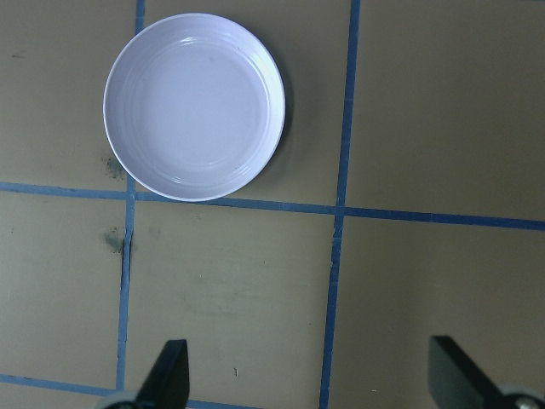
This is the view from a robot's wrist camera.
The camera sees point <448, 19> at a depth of 41.6 centimetres.
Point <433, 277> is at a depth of 42.8 centimetres.
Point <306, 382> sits 44.6 centimetres from the camera.
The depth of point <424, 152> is 42.3 centimetres.
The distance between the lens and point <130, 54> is 42.7 centimetres.
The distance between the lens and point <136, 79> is 43.8 centimetres.
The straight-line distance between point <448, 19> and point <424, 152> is 14.2 centimetres.
